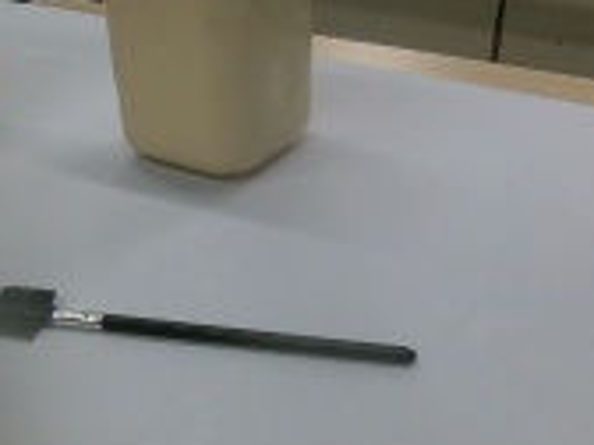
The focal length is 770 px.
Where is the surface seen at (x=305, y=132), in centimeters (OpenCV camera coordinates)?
(0.5, -5.1, 43.3)

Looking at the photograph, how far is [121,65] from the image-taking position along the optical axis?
37.4 cm

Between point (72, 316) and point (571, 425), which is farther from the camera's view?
point (72, 316)

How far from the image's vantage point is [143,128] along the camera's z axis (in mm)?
388

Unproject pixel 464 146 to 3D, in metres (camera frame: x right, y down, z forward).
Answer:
(0.090, -0.041, 0.417)

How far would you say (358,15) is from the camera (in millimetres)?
1695

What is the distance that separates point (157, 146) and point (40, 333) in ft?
0.443

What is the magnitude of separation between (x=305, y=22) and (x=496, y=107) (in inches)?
5.57

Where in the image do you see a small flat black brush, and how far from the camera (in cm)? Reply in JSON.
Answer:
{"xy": [206, 330], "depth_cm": 28.3}

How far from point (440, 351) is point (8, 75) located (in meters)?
0.378

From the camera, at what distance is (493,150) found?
41.4cm

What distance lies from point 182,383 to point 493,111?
275mm

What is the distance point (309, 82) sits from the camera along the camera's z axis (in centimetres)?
40.5

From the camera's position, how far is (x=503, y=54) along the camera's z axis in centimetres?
159.4

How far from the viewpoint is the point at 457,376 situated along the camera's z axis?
265mm

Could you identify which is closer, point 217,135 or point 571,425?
point 571,425

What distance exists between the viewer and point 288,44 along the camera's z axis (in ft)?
1.229

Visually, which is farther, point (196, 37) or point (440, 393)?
point (196, 37)
